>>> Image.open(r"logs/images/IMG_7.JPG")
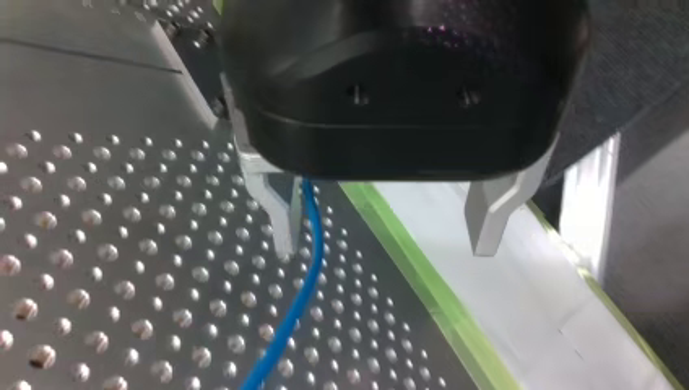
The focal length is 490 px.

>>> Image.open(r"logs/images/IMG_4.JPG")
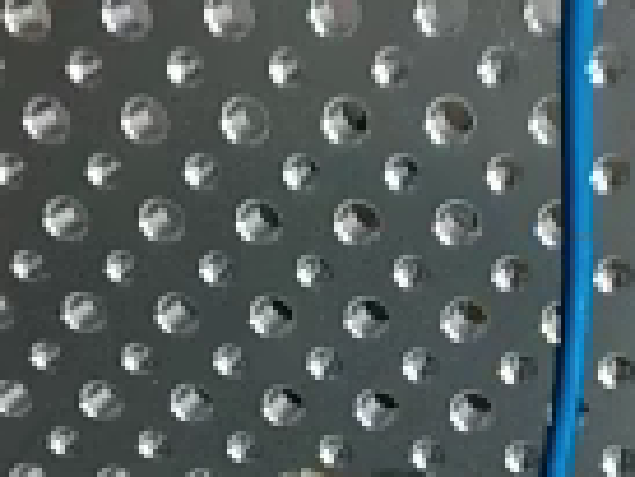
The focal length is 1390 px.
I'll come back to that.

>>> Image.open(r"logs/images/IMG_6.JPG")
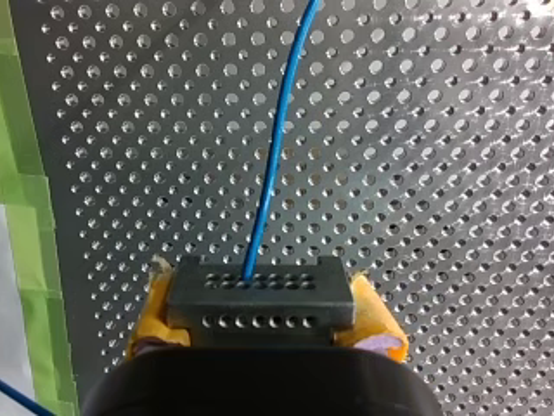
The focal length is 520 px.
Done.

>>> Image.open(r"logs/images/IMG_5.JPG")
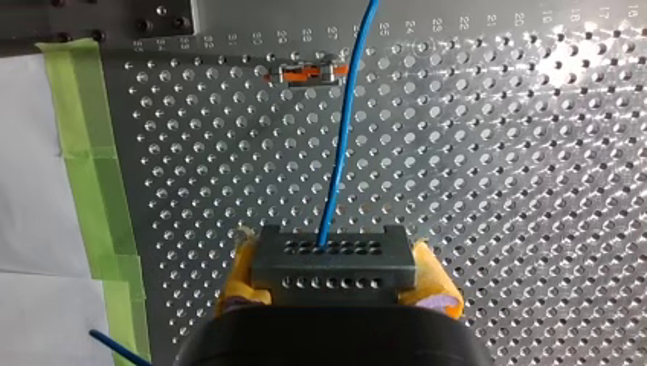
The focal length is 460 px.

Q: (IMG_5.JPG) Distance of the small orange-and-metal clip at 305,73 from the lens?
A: Its depth is about 21.5 cm.
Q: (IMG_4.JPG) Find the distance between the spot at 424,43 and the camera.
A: About 26.0 cm from the camera.
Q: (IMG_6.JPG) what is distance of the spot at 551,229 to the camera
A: Estimated at 39.7 cm.
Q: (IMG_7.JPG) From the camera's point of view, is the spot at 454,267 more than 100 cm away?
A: no
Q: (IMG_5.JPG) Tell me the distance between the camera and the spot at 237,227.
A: 41.4 cm.
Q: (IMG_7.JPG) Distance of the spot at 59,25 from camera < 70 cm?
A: yes
